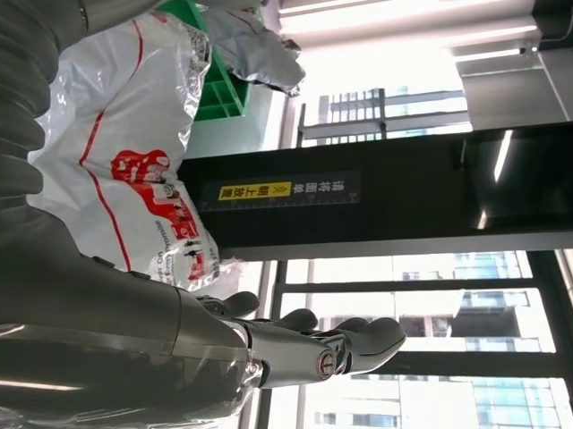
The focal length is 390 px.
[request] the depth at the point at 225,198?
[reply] About 19.3 in.
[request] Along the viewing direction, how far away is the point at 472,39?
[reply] About 151.5 in.
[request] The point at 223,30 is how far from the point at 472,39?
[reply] About 159.7 in.
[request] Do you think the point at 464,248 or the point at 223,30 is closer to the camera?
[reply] The point at 464,248.
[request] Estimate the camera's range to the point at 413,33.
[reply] About 155.0 in.
